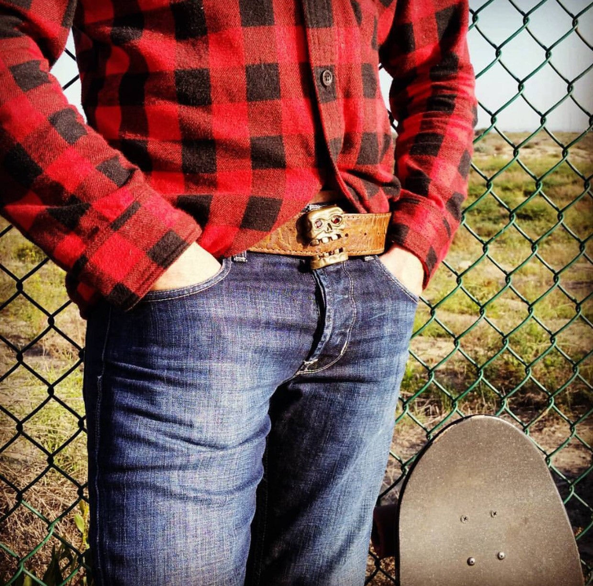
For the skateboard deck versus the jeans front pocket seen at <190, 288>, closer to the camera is the jeans front pocket.
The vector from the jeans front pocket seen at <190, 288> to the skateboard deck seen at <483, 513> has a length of 65 cm.
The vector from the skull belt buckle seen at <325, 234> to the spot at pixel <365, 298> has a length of 9 cm.
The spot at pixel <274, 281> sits 97 cm from the camera.
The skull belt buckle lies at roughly 100 cm from the camera.
